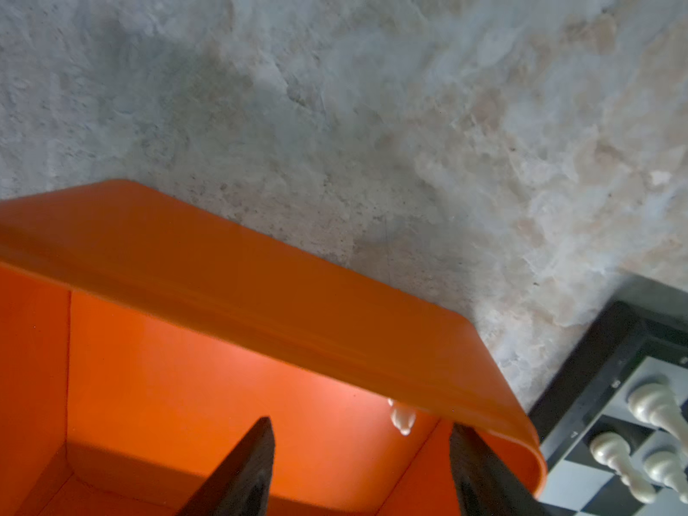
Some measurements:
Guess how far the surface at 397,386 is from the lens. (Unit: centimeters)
8 centimeters.

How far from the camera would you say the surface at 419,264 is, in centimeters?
12 centimeters.

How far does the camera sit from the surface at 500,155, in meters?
0.11 meters.

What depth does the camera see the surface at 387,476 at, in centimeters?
17 centimeters.

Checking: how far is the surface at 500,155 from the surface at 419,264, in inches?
2 inches.

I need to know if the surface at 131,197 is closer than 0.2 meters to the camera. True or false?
True.

